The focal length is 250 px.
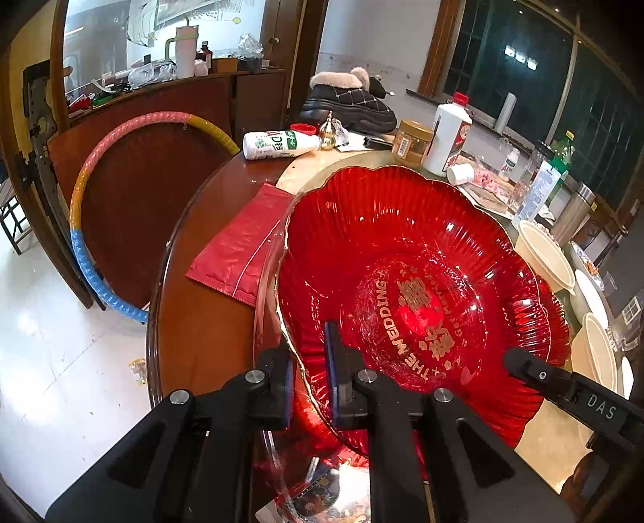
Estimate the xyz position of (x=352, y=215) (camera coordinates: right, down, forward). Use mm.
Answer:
(30, -34, 171)

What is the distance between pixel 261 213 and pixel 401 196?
167 millimetres

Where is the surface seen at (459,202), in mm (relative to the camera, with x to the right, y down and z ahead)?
(126, -52, 177)

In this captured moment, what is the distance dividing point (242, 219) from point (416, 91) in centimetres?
164.0

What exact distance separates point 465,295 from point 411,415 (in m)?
0.149

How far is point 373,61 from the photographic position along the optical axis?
125.2 cm

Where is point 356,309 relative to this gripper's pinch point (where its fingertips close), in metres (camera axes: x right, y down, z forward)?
(0.029, -0.006, 0.023)

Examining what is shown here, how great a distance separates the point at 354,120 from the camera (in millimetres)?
536

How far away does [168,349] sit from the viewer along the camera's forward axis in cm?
17.7

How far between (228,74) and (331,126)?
2.805 ft

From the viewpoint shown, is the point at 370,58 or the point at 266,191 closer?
the point at 266,191

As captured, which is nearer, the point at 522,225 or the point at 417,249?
the point at 417,249

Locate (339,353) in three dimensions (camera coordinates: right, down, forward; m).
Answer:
(0.011, 0.034, 0.090)

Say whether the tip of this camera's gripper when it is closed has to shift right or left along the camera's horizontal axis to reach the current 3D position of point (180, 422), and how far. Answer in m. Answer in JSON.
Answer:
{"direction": "left", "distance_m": 0.036}

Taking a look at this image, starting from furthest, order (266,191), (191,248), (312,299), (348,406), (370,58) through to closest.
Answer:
(370,58), (266,191), (191,248), (312,299), (348,406)

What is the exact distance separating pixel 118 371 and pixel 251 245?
38.96 inches

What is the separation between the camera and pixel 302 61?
124.6 cm

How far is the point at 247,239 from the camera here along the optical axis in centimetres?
25.6

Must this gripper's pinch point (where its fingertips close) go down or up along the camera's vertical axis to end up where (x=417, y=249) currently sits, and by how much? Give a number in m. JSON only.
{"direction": "up", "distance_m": 0.047}

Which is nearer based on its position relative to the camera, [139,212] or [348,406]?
[348,406]

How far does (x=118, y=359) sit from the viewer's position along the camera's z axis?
759 millimetres

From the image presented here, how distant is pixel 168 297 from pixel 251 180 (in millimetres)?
230

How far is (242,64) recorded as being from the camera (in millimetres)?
927

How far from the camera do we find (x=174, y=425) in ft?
0.166

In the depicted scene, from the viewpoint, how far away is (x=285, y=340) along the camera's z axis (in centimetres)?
9.6

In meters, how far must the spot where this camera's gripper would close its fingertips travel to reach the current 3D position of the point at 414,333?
0.073

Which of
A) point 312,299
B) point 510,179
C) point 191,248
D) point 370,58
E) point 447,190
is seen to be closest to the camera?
point 312,299
